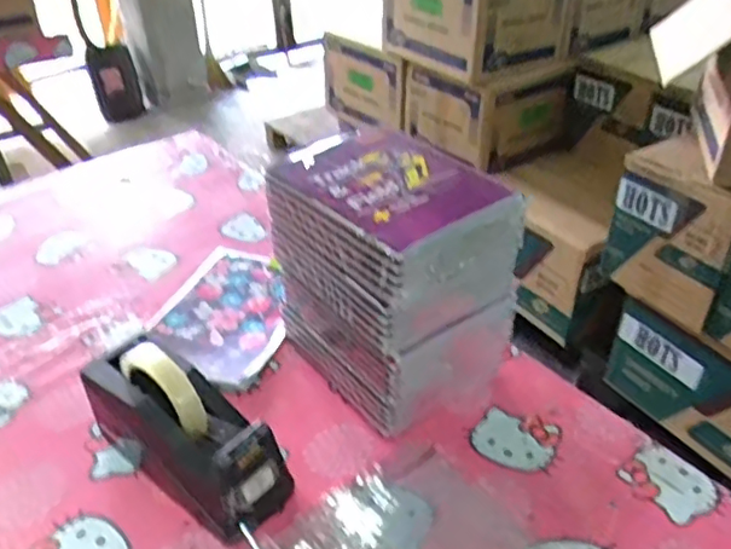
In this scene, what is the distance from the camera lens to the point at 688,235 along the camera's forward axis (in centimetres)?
132.3

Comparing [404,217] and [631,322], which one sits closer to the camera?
[404,217]

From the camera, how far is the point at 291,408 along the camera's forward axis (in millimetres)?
714

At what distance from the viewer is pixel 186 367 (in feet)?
2.080

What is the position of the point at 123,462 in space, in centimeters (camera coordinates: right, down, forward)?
(-23.1, 17.9, 65.5)

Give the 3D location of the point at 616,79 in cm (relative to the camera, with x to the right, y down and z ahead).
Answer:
(70.1, -54.4, 188.7)

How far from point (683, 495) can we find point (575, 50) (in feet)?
5.618

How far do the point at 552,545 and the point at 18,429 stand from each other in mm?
529

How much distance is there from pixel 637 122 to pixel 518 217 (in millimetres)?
1499

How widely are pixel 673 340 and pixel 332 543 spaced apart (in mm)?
1105

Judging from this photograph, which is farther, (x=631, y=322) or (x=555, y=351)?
(x=555, y=351)

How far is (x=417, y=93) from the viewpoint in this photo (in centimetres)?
207.2

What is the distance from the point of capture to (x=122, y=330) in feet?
2.680

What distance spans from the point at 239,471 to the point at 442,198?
0.286m

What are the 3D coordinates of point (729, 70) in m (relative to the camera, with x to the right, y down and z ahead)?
(0.675, -0.378, 1.251)

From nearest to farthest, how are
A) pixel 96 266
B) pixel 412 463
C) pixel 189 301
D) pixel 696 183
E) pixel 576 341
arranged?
pixel 412 463, pixel 189 301, pixel 96 266, pixel 696 183, pixel 576 341

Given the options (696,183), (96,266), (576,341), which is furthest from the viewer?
(576,341)

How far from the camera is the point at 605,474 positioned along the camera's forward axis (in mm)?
630

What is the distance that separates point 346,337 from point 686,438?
1147 mm

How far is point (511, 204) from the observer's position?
0.592 m

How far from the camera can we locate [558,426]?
0.678m

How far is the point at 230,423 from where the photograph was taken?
0.586 metres
